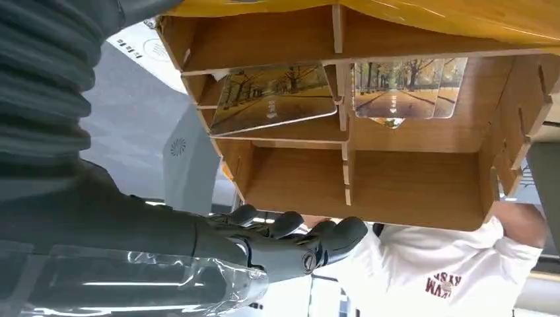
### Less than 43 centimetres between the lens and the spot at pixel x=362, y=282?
no

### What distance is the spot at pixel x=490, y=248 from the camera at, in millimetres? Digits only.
675

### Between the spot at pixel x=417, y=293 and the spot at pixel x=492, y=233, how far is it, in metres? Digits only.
0.234

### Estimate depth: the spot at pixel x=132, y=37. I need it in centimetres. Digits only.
23.0

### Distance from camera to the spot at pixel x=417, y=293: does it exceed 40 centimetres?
yes

